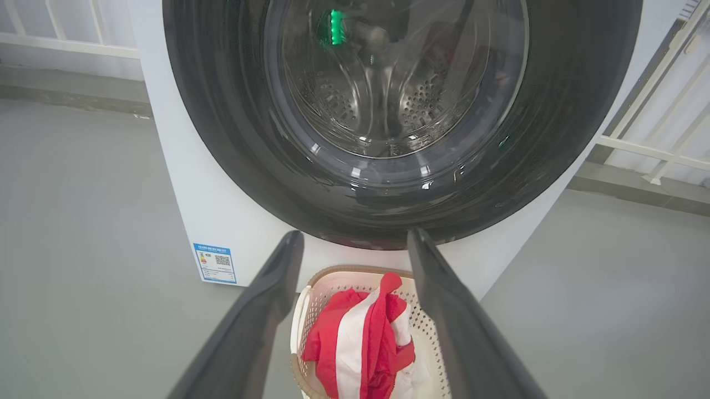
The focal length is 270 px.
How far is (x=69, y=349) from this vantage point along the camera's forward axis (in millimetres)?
435

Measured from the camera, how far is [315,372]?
1.335 feet

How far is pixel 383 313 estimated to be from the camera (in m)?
0.384

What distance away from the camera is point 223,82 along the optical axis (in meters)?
0.332

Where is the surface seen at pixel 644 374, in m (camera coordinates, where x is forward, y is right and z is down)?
(0.563, 0.661, 0.417)

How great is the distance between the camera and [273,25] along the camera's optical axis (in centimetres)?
32.6

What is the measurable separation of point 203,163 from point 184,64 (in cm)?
15.8

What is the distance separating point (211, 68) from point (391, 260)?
421 millimetres

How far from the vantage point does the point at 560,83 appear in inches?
11.62

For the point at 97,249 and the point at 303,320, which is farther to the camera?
the point at 97,249

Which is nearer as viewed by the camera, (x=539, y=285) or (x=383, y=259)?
(x=383, y=259)

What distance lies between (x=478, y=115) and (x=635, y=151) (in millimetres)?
1547

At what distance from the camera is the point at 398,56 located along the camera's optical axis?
35.2 centimetres

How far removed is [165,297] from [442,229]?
562mm

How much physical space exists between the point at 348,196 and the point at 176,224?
1.779ft

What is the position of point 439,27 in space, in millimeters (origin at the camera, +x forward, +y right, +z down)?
(322, 103, -197)

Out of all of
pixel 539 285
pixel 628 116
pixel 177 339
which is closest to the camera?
pixel 177 339

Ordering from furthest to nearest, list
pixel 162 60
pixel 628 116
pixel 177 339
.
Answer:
pixel 628 116 → pixel 177 339 → pixel 162 60

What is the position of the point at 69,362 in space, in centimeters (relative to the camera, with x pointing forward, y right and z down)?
(42.1, -47.5, 28.8)

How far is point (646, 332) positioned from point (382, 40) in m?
0.975

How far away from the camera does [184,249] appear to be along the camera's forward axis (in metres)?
0.643

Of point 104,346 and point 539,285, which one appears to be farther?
point 539,285

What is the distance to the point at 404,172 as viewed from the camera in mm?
423
